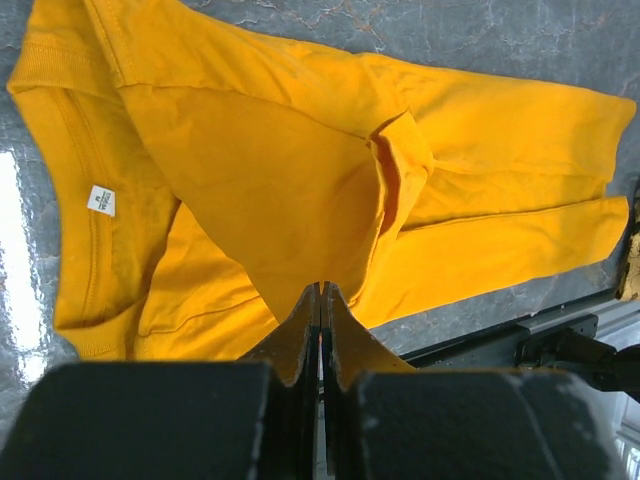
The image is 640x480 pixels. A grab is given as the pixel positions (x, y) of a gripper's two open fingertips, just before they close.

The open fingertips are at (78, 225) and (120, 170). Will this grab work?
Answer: Yes

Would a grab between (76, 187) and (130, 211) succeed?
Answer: Yes

